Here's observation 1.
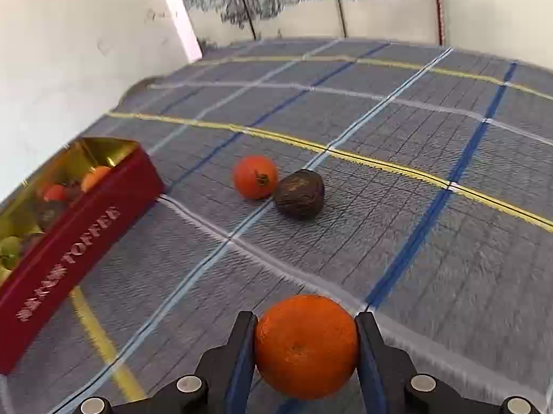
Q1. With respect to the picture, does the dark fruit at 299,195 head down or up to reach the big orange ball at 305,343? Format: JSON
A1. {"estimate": "down"}

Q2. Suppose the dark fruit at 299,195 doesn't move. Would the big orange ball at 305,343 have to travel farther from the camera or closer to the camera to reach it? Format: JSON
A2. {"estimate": "farther"}

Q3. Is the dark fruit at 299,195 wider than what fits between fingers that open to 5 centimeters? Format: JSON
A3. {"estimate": false}

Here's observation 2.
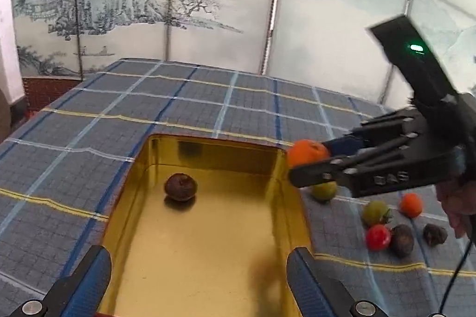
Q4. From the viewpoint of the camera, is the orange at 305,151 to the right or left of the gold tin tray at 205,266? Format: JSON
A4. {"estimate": "right"}

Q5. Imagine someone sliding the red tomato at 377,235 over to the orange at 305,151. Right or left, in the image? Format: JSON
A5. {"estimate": "left"}

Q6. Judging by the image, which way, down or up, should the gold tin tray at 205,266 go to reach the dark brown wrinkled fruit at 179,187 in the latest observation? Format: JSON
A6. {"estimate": "up"}

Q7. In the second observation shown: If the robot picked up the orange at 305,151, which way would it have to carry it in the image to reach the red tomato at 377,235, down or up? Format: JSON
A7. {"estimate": "down"}

